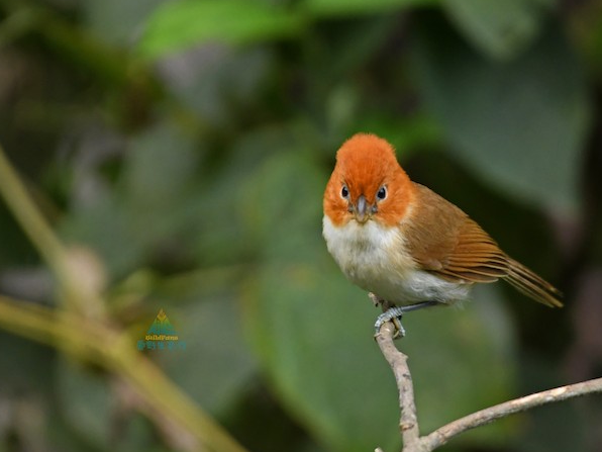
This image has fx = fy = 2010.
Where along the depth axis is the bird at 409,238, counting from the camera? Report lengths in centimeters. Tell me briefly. The bird at 409,238 has a depth from the camera of 63 cm.
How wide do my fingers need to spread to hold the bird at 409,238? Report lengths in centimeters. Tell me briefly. From the image, the width of the bird at 409,238 is estimated at 5 cm.
